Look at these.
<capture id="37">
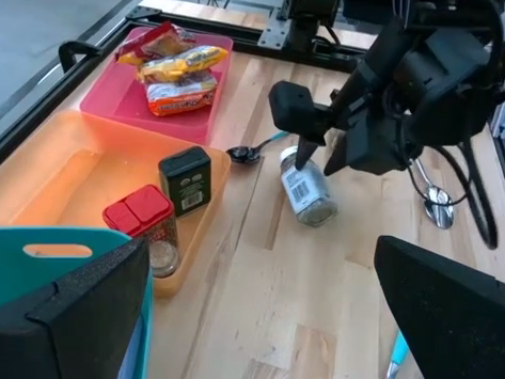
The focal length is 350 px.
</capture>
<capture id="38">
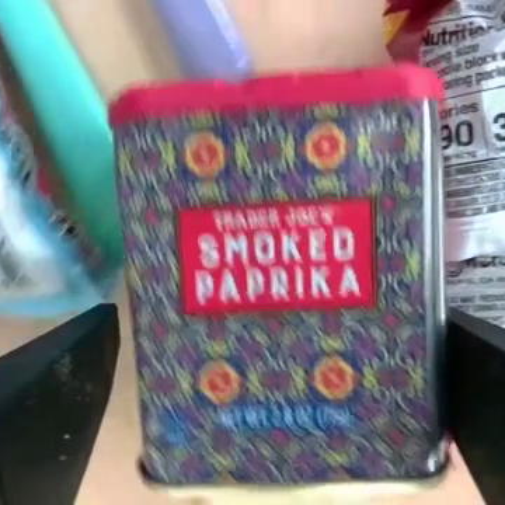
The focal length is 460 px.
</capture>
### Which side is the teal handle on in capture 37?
right

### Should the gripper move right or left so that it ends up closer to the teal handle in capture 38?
left

